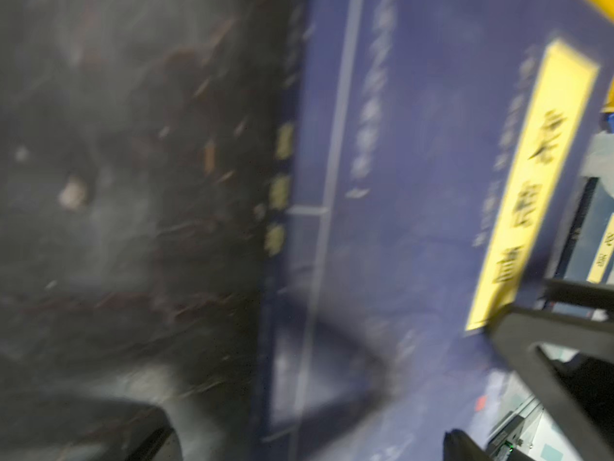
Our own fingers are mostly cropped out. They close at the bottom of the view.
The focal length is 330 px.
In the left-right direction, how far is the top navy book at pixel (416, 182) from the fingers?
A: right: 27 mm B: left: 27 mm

A

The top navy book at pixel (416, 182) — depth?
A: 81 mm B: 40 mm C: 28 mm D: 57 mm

A

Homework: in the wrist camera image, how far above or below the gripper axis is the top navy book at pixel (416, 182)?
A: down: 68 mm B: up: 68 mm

B

